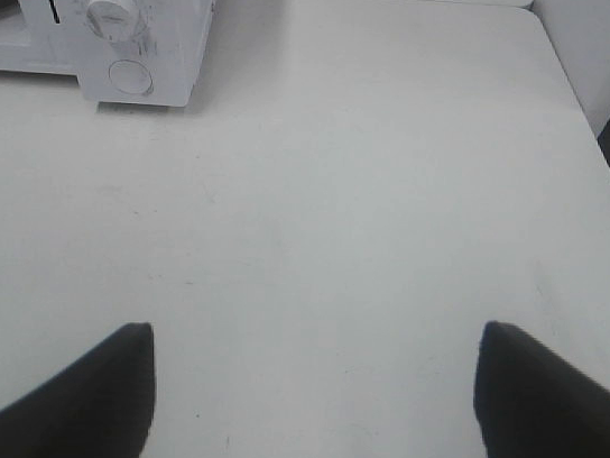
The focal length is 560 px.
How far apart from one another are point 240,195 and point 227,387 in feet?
0.541

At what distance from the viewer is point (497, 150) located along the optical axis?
520mm

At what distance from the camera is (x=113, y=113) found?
0.522m

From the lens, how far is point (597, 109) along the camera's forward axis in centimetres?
56.6

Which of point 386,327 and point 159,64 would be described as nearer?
point 386,327

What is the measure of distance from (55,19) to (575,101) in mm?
494

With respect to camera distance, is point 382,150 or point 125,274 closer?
point 125,274

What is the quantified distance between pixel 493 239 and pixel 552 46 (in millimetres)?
311

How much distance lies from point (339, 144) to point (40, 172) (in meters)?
0.255

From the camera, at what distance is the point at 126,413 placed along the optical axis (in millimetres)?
103

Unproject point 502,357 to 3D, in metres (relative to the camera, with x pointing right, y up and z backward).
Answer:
(0.038, -0.025, -0.108)

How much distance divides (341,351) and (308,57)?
0.338 m

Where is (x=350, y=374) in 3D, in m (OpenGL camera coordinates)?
(0.030, -0.097, -0.375)

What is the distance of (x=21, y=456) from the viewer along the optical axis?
7.1 cm

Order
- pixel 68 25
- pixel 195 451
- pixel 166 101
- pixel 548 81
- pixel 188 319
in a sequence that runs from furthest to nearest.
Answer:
pixel 548 81, pixel 166 101, pixel 68 25, pixel 188 319, pixel 195 451

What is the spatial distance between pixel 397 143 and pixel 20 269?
328 mm

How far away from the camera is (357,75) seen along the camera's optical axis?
0.578 metres

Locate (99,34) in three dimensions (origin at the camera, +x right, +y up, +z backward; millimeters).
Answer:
(-157, 149, -434)

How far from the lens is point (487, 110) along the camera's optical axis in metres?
0.557

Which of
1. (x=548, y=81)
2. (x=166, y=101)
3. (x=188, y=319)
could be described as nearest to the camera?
(x=188, y=319)

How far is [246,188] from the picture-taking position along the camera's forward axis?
18.62 inches

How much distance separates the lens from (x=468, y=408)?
36.5 centimetres
